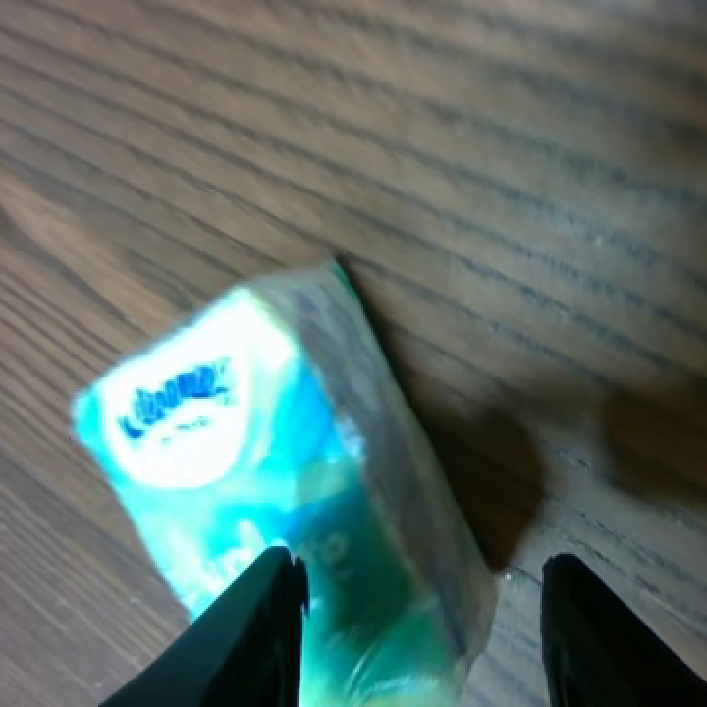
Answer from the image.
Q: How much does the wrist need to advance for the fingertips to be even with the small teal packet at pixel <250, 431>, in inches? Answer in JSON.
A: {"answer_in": 0.5}
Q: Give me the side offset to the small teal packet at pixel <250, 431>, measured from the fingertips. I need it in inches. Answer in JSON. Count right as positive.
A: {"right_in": -1.1}
